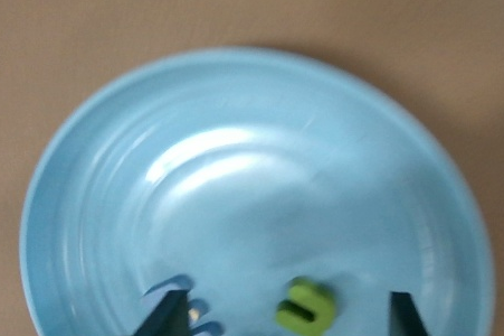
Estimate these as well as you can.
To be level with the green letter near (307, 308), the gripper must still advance 3 cm.
